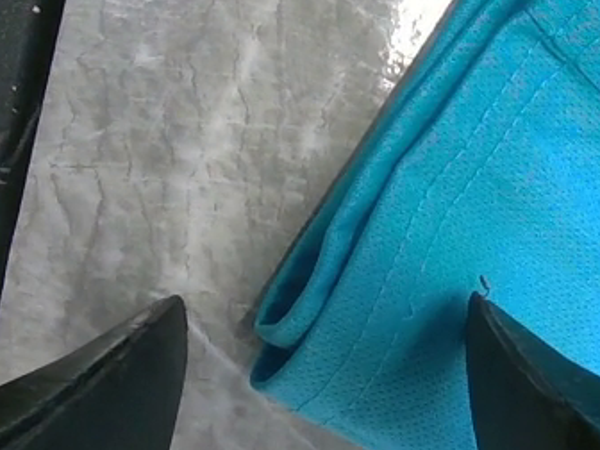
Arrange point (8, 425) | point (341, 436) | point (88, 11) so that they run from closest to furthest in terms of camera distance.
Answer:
point (8, 425)
point (88, 11)
point (341, 436)

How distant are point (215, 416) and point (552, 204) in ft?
0.29

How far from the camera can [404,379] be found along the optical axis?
152 mm

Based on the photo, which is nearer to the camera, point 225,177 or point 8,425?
point 8,425

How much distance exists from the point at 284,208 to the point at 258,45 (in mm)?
34

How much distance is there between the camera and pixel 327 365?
14.7cm

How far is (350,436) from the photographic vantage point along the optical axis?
0.505 feet

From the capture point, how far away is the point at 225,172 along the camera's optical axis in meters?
0.15

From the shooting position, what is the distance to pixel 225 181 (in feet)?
0.49

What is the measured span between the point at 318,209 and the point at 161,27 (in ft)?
0.16

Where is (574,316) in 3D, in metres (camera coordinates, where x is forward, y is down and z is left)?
(0.160, 0.021, -0.064)

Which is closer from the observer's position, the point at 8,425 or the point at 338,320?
the point at 8,425

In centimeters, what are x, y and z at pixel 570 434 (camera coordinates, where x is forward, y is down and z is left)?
(7.9, 2.4, -3.1)

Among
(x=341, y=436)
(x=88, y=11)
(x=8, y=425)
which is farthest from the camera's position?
(x=341, y=436)

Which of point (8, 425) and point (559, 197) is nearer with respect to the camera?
point (8, 425)

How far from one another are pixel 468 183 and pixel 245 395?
0.07 metres

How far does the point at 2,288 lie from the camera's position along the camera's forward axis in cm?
15.2

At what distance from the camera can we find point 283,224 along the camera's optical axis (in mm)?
152

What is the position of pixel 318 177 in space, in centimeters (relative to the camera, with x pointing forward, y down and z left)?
(15.1, -1.0, -0.4)

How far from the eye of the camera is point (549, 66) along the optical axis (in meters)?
0.14

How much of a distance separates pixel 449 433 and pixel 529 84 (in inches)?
3.09

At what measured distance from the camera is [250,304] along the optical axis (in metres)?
0.16
